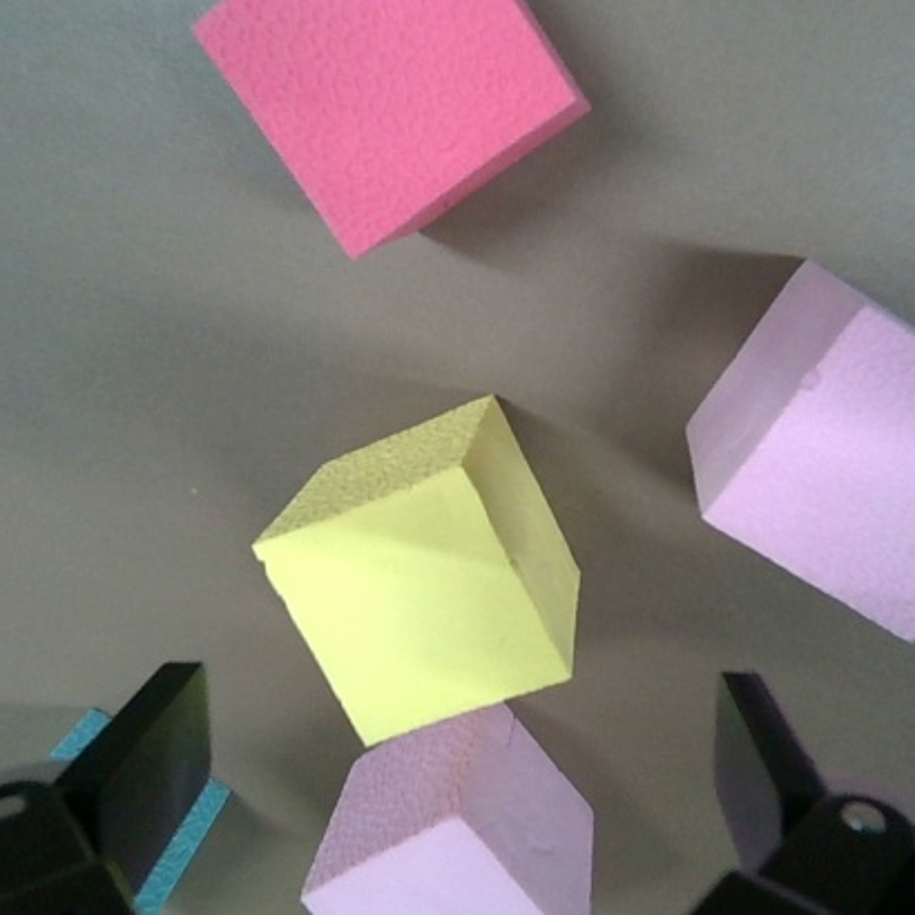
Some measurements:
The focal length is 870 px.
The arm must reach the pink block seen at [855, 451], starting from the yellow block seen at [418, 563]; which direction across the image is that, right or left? Right
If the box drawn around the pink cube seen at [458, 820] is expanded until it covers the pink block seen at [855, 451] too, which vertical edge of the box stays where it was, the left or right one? Left
